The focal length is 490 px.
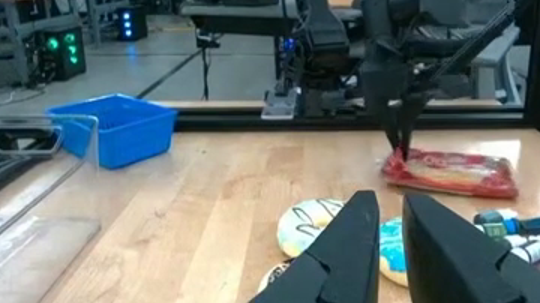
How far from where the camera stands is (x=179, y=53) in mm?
5034

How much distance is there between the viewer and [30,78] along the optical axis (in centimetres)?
443.9

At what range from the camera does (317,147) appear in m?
0.68

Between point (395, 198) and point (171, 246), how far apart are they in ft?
0.77

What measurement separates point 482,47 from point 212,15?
0.72m

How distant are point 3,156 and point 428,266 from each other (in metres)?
0.68

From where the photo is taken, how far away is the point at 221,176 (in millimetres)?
606

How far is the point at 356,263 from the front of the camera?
2.77 inches

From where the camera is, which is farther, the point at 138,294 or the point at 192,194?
the point at 192,194

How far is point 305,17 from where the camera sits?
707 millimetres

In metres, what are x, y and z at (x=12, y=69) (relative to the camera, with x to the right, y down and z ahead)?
(-2.167, -0.708, 4.457)

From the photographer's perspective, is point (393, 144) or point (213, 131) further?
point (213, 131)

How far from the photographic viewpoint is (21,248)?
0.48 m

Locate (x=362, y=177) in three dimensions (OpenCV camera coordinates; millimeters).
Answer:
(113, 32, 584)

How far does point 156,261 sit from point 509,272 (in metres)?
0.41

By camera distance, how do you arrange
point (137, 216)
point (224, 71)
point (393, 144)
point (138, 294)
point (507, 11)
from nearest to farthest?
point (138, 294) < point (137, 216) < point (393, 144) < point (507, 11) < point (224, 71)

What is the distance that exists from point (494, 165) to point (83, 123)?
519 millimetres

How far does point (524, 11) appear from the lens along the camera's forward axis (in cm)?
67.8

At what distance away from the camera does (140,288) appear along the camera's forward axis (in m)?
0.41

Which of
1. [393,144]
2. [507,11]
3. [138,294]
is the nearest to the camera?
[138,294]

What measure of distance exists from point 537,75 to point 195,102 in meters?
0.57

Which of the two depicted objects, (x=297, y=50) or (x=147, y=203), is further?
(x=297, y=50)

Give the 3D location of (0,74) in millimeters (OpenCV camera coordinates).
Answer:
(-2236, -660, 4409)
